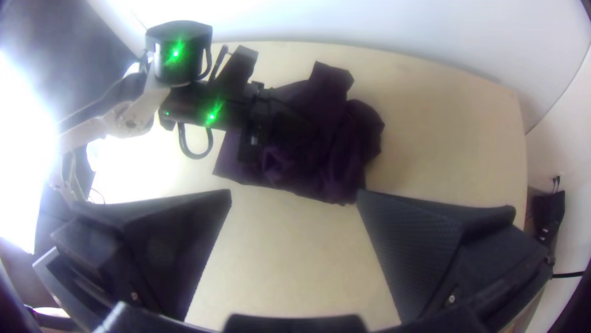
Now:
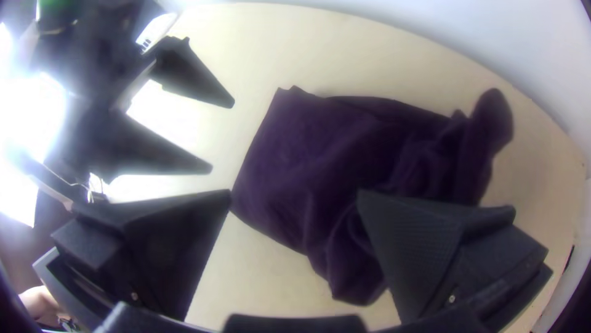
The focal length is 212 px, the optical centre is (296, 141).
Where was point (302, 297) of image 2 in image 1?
[279, 230]
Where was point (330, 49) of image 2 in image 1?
[275, 65]
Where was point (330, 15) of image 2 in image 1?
[274, 43]
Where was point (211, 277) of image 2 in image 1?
hidden
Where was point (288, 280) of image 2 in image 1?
[266, 219]
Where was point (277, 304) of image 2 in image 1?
[262, 243]
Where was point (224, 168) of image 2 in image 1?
[211, 154]
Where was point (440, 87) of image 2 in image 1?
[351, 72]
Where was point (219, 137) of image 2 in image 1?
[206, 135]
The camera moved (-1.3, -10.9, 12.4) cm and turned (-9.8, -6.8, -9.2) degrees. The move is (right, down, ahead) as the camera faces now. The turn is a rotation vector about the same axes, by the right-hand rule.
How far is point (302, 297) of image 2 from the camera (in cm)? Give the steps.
In image 1: (279, 230)
Lens distortion: too large to triangulate
Depth ≈ 20.8 cm
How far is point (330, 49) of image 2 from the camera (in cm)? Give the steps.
In image 1: (275, 65)
Lens distortion: too large to triangulate
Depth ≈ 30.8 cm
